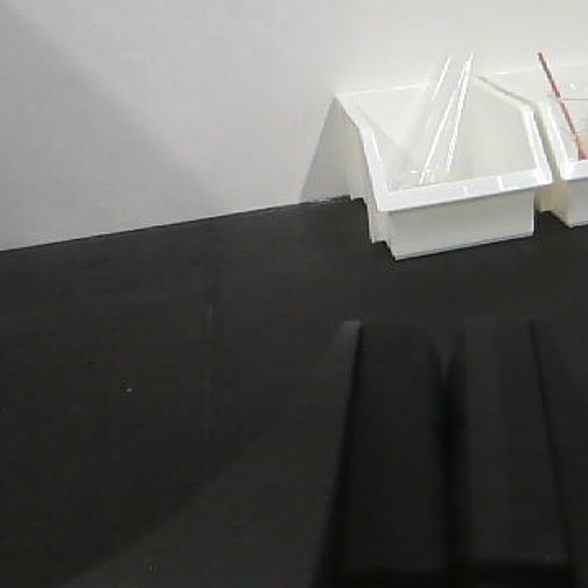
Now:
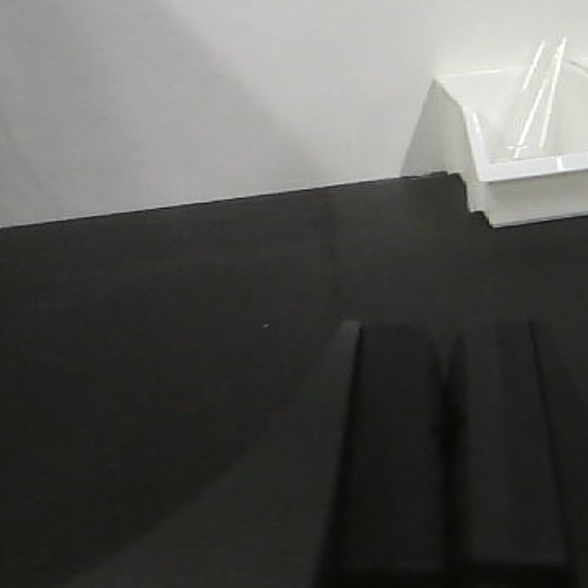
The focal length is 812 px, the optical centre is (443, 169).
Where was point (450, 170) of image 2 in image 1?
[353, 194]
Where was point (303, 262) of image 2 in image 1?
[183, 307]
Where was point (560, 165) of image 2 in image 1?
[466, 191]
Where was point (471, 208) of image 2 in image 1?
[373, 238]
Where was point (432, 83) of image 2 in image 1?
[332, 101]
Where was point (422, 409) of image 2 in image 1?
on the gripper
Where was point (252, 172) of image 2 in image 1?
[132, 203]
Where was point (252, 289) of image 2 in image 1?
[121, 342]
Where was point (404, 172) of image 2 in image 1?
[303, 197]
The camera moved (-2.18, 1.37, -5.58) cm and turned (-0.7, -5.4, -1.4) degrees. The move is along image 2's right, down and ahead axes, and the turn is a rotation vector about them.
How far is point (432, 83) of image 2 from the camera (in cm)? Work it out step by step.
Match in image 1: (332, 101)
Lens distortion: small
With the camera's turn undone = (332, 101) rotated by (0.7, 5.4, 1.4) degrees = (411, 90)
Disparity in x = 411 − 432 = -21 px
Pixels from centre = 411 − 443 = -32 px
Depth = (focal length × move right − pixels from centre × move ahead) / disparity = (812 × (-2.18) − (-32) × (-5.58)) / (-21) = (-1770.16 − 178.56) / (-21) = -1948.72 / (-21) = 92.8 cm
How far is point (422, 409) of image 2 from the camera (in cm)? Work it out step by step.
Match in image 1: it moves with the camera, so can't triangulate
Depth by eye ≈ 9.5 cm
